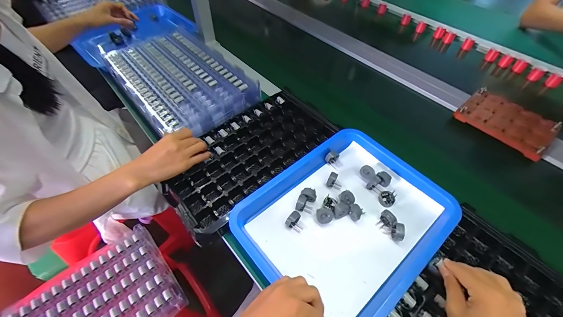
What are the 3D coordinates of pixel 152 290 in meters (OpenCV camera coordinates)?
(-0.287, 0.293, 0.563)

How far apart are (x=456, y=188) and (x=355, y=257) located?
1.339ft

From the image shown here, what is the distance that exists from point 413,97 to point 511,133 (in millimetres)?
225

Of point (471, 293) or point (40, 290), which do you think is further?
point (40, 290)

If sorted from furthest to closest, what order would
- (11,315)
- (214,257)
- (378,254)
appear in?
(214,257), (11,315), (378,254)

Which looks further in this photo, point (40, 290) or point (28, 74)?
point (40, 290)

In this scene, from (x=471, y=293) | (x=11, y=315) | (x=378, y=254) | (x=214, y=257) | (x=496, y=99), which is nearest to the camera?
(x=471, y=293)

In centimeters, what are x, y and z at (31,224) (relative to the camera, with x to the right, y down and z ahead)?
(-35.4, 9.4, 35.9)

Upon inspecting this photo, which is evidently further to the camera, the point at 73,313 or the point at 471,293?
the point at 73,313

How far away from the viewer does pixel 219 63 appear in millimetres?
627

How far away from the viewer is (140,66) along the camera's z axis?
24.69 inches

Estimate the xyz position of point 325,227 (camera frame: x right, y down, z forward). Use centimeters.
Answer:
(7.7, 12.1, 44.2)

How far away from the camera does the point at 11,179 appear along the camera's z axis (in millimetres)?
368

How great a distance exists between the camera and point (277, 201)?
466mm

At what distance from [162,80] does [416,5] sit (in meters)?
1.231

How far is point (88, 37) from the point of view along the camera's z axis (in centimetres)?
74.5

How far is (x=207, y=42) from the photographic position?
2.564 feet

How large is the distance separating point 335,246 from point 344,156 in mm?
188

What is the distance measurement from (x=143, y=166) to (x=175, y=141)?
2.57 inches

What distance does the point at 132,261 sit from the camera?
60.6 cm

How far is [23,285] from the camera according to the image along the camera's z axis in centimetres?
86.9

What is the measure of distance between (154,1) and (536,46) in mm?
1509

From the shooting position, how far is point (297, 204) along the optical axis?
0.442 meters
